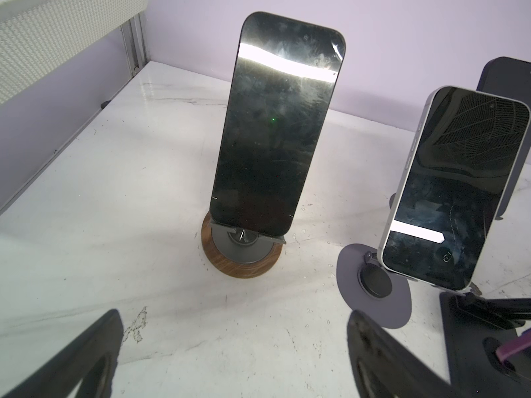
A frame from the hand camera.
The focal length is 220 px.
**Which edge of the image, left or right, is the black phone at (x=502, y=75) closer to than the gripper is?**
right

**From the camera's view, which side of the black phone, right or left, is nearer to the gripper?**
left

